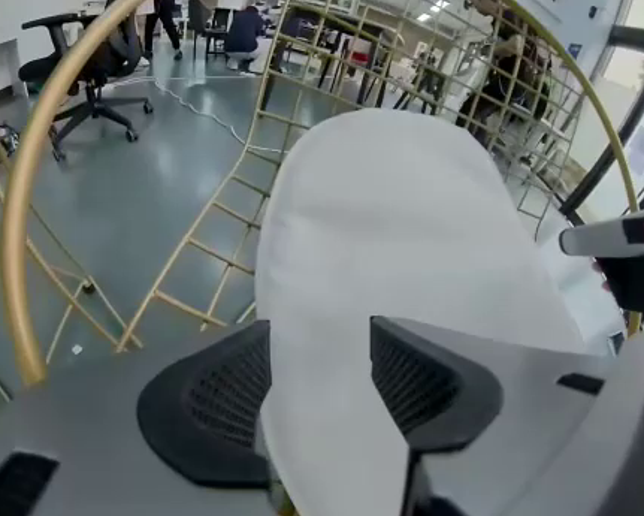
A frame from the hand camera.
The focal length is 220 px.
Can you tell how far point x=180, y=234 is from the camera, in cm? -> 62.8
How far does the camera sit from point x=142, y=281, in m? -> 0.514
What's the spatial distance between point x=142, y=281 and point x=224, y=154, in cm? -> 66.4
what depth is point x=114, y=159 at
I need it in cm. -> 68.9
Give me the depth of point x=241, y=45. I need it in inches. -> 63.4
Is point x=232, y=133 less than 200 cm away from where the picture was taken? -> Yes
